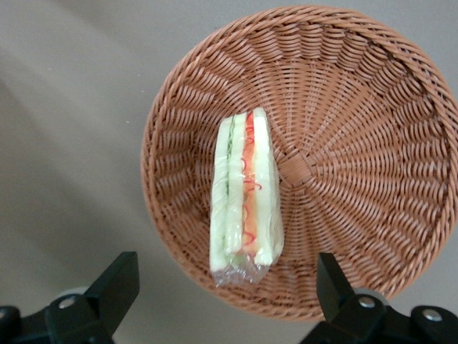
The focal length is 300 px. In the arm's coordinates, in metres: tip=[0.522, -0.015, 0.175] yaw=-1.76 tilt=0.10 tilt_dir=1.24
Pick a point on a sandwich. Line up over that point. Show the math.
Sandwich: at (246, 196)
Going straight down, the gripper lands at: (245, 214)
Offset right in the image ≈ -0.001 m
Offset up in the image ≈ 0.011 m
Image right, in the arm's axes = (cos(yaw), sin(yaw)) = (cos(-1.76), sin(-1.76)) = (-0.188, -0.982)
Image up, in the arm's axes = (-sin(yaw), cos(yaw)) = (0.982, -0.188)
Move = offset right * image right + offset up * image up = -0.001 * (-0.188, -0.982) + 0.011 * (0.982, -0.188) = (0.011, -0.001) m
Target = tip + move = (0.522, -0.015) + (0.011, -0.001) = (0.533, -0.016) m
Length of the move = sqrt(0.011^2 + (-0.001)^2) = 0.011 m
Lined up before moving (within 0.02 m)? 0.011 < 0.02, so yes
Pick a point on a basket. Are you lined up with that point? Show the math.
Basket: at (368, 124)
Going straight down, the gripper lands at: (245, 214)
Offset right in the image ≈ 0.112 m
Offset up in the image ≈ 0.063 m
Image right, in the arm's axes = (cos(yaw), sin(yaw)) = (cos(-1.76), sin(-1.76)) = (-0.188, -0.982)
Image up, in the arm's axes = (-sin(yaw), cos(yaw)) = (0.982, -0.188)
Move = offset right * image right + offset up * image up = 0.112 * (-0.188, -0.982) + 0.063 * (0.982, -0.188) = (0.041, -0.122) m
Target = tip + move = (0.522, -0.015) + (0.041, -0.122) = (0.563, -0.137) m
Length of the move = sqrt(0.041^2 + (-0.122)^2) = 0.129 m
Lined up (within 0.02 m)? 0.129 >= 0.02, so no
